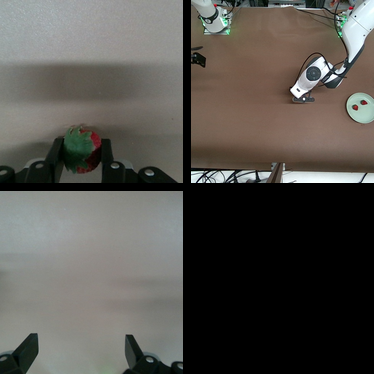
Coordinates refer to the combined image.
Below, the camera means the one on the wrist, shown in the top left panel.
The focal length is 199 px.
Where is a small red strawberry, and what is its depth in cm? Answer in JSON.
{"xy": [83, 156], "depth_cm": 13.8}
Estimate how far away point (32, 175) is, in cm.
10.5
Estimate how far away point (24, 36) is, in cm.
14.2
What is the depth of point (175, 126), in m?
0.168
